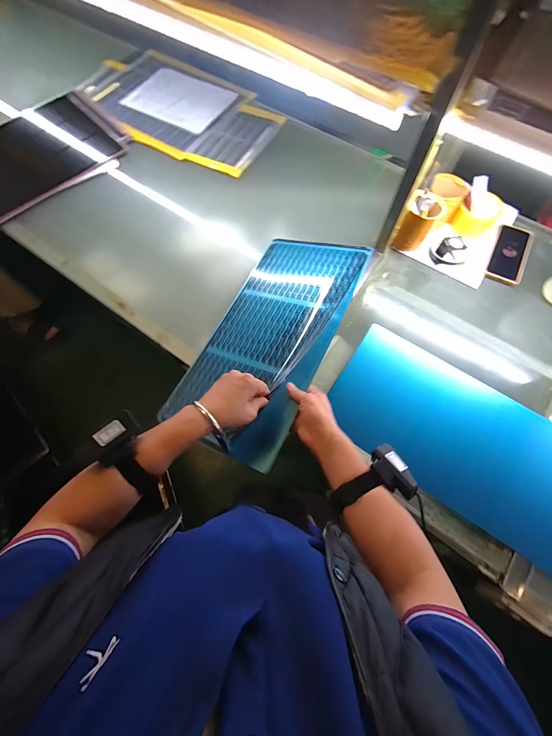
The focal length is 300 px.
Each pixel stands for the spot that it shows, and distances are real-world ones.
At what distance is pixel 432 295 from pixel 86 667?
2.548 feet

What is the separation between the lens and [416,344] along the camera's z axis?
66.7 cm

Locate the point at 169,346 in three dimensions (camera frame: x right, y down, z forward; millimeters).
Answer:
(-240, -49, 674)

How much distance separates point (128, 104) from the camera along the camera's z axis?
3.123ft

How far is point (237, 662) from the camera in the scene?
0.578 ft

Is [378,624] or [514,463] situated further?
[514,463]

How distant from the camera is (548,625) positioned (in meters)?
0.49

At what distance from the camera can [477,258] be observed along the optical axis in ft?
2.31

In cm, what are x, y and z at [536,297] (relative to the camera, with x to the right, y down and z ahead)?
(60.0, -16.3, 68.8)

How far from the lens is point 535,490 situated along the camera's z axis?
530 millimetres

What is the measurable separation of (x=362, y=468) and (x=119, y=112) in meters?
1.26

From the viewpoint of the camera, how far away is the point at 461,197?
2.285ft

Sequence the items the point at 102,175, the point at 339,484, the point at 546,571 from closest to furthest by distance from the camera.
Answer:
1. the point at 339,484
2. the point at 546,571
3. the point at 102,175

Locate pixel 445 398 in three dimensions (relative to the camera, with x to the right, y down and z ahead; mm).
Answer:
(355, 63, 625)

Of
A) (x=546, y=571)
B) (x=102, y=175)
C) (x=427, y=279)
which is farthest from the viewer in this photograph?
(x=102, y=175)

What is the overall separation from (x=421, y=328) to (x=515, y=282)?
0.857 ft

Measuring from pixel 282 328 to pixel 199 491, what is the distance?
38.95 inches

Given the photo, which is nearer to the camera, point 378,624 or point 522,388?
point 378,624

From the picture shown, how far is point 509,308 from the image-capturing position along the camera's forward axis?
26.98 inches

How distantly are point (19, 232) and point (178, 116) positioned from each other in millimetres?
573

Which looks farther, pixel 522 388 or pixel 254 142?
pixel 254 142

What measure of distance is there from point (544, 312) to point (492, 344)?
155mm

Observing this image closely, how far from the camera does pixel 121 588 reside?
0.22 meters
